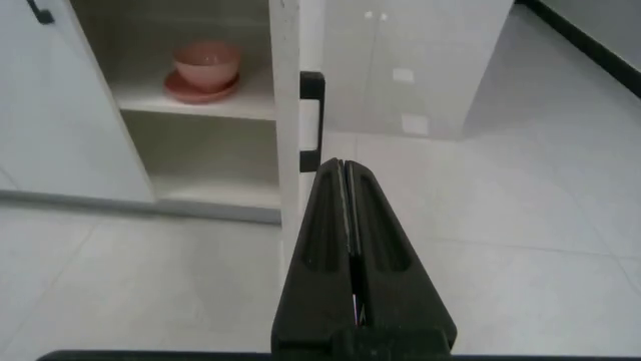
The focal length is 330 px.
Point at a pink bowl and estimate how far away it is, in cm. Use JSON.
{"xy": [198, 54], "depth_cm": 78.4}
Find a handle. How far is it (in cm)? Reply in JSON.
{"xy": [47, 20], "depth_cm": 57.0}
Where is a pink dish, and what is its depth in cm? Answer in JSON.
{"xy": [183, 91], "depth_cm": 75.7}
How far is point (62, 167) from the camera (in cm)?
84.1
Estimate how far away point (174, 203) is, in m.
0.956
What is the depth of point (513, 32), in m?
2.288
